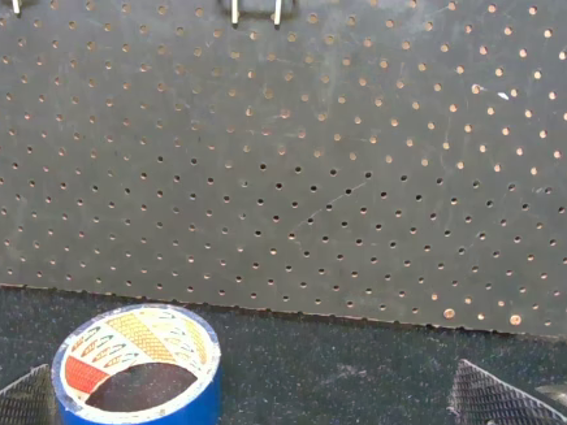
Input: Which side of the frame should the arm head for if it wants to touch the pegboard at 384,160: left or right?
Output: Right.
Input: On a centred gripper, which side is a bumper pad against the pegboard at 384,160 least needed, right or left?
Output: Left.
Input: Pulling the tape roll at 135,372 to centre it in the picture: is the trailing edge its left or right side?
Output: Left.
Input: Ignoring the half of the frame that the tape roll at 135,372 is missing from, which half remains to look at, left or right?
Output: Left.
